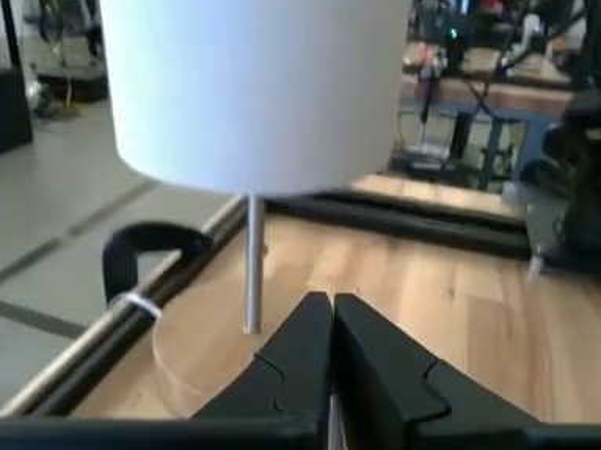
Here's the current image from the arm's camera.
Q: For the log: distance between the spot at <419, 209> and the spot at <212, 234> in cm? Round it.
A: Approx. 25 cm
Q: Estimate the distance between the camera and the spot at <430, 72>. I need it in cm. Round it.
A: Approx. 154 cm
Q: Which is more close to camera, the spot at <419, 209> or the spot at <5, 47>?
A: The spot at <419, 209>
Q: In this photo, does the spot at <374, 162> lie less than 10 cm from the point the shot was taken from?
A: No
Q: Please tell me the depth of the spot at <212, 234> as seen from the camera. I need it in cm. Round it.
A: Approx. 54 cm
Q: Which of the two, the spot at <36, 242> or the spot at <317, 21>, is further from the camera?
A: The spot at <36, 242>
Q: Not the pixel distance, the real one: how far is the spot at <5, 47> from the spot at <317, 21> in cm? Round it.
A: Approx. 485 cm
